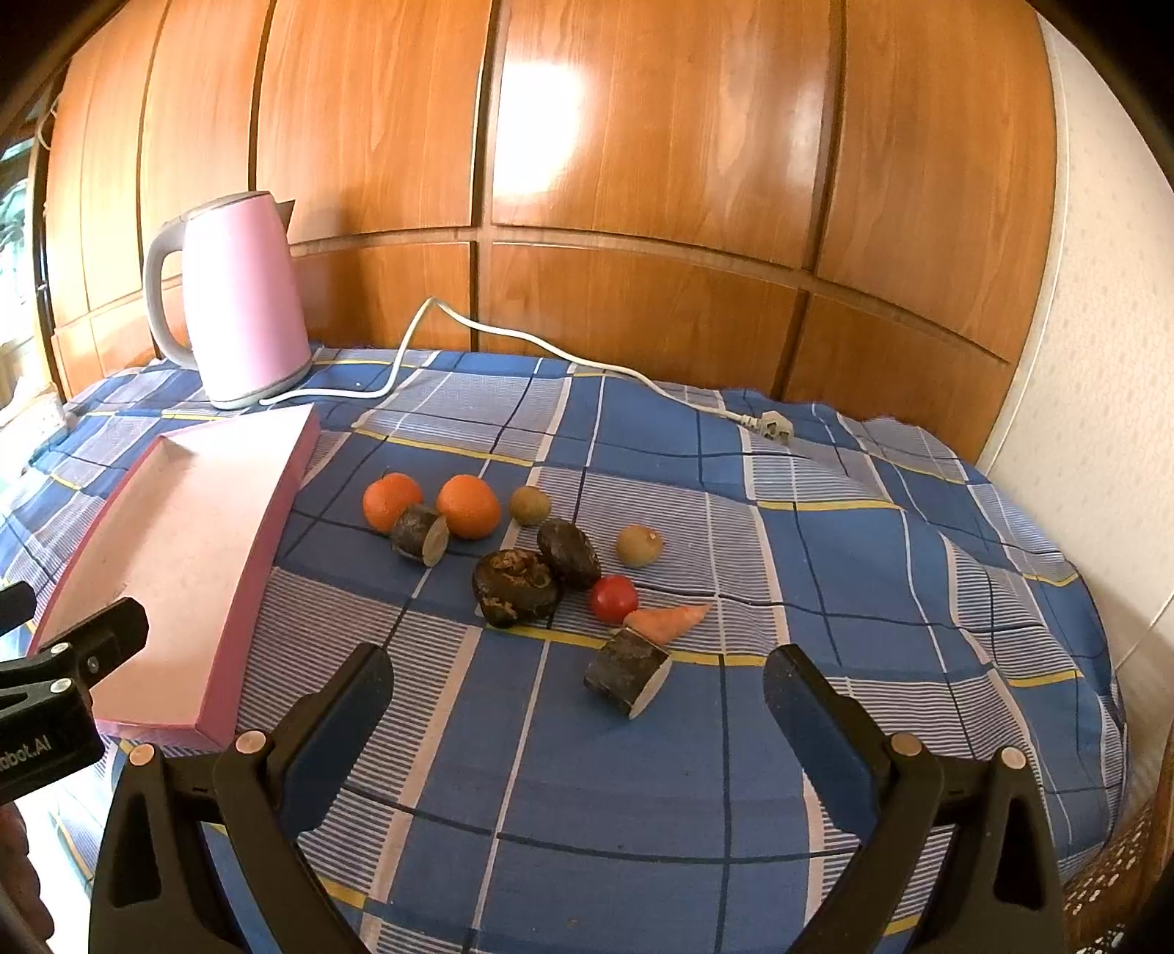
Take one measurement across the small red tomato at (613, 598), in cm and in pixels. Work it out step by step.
True size ≈ 2.6 cm
Opposite edges: (595, 616), (631, 582)
Apparent size = √((631 − 595)² + (616 − 582)²) = 50 px
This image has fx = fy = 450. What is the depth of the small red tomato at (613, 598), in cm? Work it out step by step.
Depth = focal length × true size / apparent size = 450 × 2.6 / 50 = 23.4 cm
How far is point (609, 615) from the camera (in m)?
0.23
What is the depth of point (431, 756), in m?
0.17
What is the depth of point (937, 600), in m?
0.26
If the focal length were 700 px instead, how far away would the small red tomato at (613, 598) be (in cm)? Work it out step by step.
Depth = focal length × true size / apparent size = 700 × 2.6 / 50 = 36.4 cm
